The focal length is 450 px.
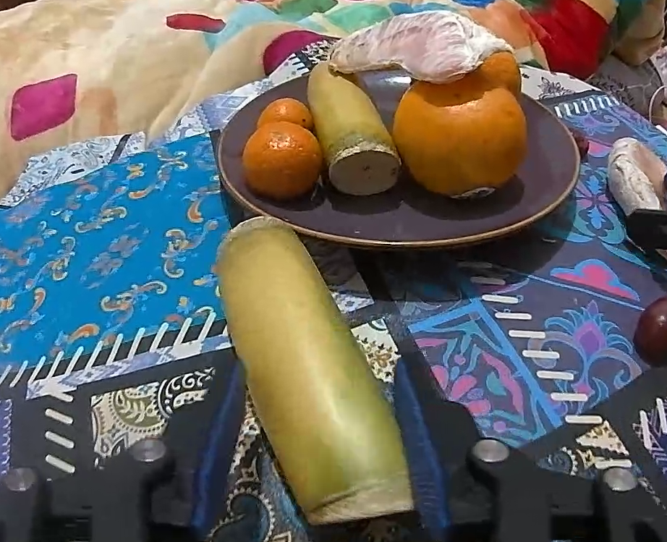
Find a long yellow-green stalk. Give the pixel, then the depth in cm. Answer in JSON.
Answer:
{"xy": [306, 367], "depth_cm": 11.5}

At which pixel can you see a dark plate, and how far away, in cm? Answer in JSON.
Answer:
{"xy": [465, 222], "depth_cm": 19.1}

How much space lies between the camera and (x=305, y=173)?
197 mm

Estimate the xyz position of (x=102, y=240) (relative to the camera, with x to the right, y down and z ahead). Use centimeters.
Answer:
(-12.0, -1.5, 21.0)

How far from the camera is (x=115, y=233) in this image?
212mm

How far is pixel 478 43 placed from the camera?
0.564 ft

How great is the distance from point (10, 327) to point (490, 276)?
0.738 ft

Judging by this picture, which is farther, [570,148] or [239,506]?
[570,148]

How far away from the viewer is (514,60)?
220 mm

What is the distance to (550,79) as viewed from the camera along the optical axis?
0.305 m

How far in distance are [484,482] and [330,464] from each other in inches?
1.58

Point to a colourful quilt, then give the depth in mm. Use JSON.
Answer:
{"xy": [248, 5], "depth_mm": 506}

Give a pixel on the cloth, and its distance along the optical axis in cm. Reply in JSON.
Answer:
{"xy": [573, 378], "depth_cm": 14.4}

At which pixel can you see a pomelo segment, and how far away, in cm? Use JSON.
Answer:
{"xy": [422, 45], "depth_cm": 18.8}

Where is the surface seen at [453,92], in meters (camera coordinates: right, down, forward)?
(0.053, -0.078, 0.179)

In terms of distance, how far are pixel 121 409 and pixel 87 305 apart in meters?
0.060

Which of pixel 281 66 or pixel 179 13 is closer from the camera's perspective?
pixel 281 66

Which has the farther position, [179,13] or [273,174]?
[179,13]

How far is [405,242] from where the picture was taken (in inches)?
6.90

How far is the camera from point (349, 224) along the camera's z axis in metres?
0.194

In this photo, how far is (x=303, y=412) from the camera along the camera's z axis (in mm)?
108

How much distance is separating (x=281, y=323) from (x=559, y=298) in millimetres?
118
